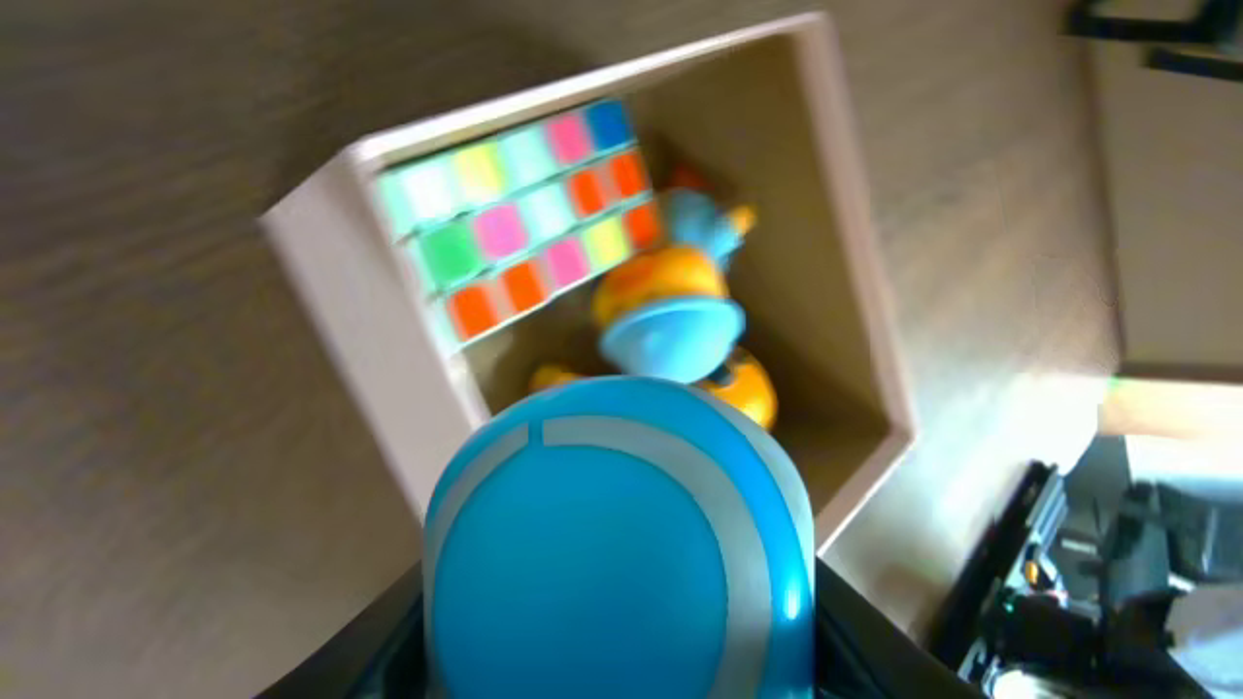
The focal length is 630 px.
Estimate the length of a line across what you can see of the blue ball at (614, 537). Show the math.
True size ≈ 4.5 cm
Opposite edges: (426, 539), (812, 536)
Size in the image = √((812 - 426)² + (539 - 536)²) = 386 px
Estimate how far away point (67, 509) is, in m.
0.183
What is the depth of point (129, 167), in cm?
19.0
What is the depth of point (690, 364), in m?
0.239
